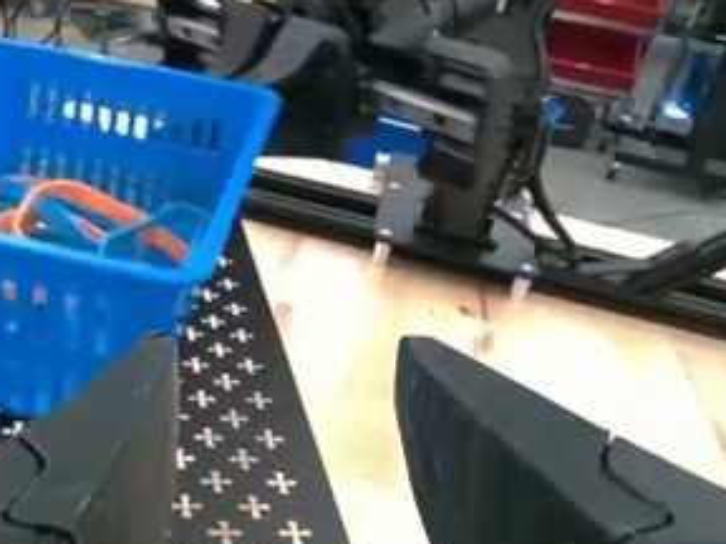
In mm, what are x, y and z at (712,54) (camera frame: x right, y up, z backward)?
(1516, 973, -3885)

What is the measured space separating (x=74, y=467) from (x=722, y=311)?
2.167 ft

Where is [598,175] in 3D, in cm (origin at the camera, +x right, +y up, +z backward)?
(101.1, 43.4, -381.6)

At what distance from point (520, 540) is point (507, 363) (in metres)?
0.49

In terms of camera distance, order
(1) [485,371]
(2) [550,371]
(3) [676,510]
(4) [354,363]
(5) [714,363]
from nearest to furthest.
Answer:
(3) [676,510], (1) [485,371], (4) [354,363], (2) [550,371], (5) [714,363]

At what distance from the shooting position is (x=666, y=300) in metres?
0.66

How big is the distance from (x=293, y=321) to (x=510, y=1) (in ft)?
0.77

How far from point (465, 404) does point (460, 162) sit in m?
0.24

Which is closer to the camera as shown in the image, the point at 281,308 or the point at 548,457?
the point at 548,457

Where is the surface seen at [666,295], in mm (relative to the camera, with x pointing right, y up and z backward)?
(223, -17, -662)

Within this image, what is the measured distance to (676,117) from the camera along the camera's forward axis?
3958mm

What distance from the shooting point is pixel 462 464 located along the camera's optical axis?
0.09 m

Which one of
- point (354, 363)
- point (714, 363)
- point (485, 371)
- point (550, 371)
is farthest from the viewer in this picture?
point (714, 363)

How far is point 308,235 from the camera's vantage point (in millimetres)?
663

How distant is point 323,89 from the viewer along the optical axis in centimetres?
32.2

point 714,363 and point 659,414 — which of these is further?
point 714,363

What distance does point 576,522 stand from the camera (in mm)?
68

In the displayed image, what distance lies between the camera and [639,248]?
79.2 cm

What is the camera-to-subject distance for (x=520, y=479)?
76 mm

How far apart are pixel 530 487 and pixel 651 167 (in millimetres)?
4124

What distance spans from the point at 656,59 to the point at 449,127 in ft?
13.36

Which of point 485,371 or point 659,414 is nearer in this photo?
point 485,371

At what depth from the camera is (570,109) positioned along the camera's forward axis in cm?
402.5
